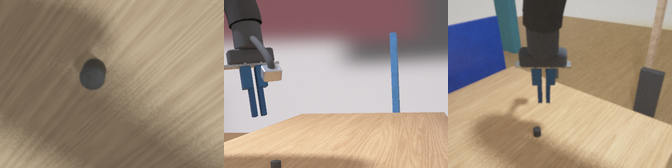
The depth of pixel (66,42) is two hundred four millimetres.
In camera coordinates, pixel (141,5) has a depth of one hundred ninety millimetres.
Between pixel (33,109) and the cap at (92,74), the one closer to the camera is the cap at (92,74).
